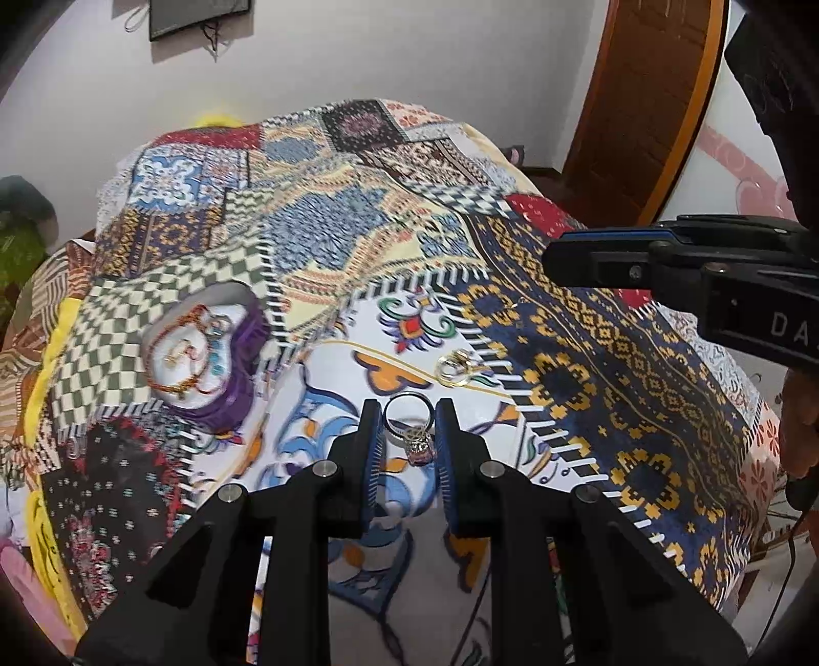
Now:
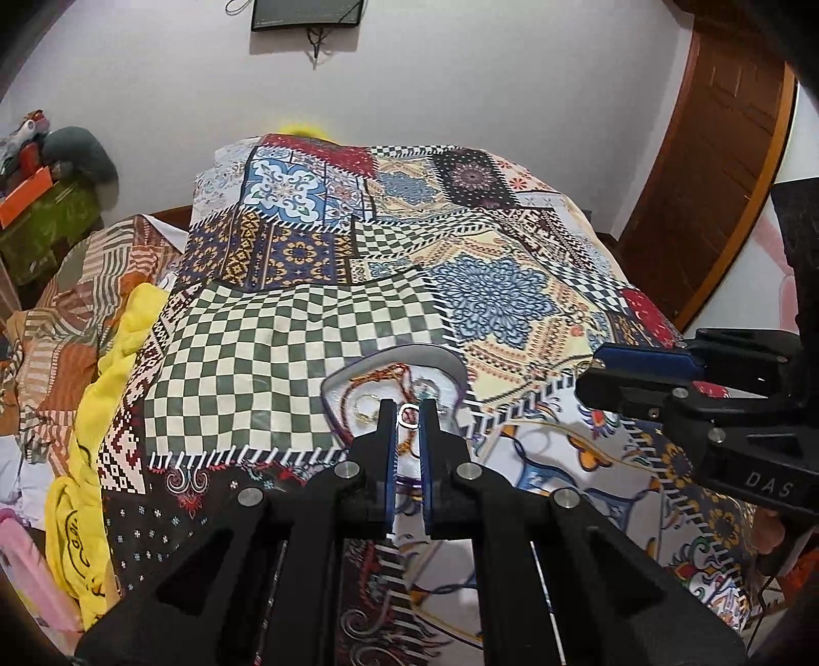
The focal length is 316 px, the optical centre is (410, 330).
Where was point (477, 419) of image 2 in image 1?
[282, 349]
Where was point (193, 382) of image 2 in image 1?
[76, 363]
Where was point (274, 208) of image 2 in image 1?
[154, 201]
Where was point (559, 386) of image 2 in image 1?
[362, 297]
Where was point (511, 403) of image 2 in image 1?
[317, 327]
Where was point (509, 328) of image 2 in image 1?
[333, 251]
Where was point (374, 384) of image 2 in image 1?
[182, 329]
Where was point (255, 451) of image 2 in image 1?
[108, 408]
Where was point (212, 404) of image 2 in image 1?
[87, 377]
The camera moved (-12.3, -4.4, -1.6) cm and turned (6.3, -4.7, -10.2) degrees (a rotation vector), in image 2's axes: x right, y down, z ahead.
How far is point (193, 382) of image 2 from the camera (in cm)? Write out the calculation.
Match in image 1: (76, 363)
Lens distortion: too large to triangulate
Depth ≈ 19.5 cm
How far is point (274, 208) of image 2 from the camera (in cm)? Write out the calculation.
Match in image 1: (154, 201)
Lens distortion: too large to triangulate
Depth ≈ 38.2 cm
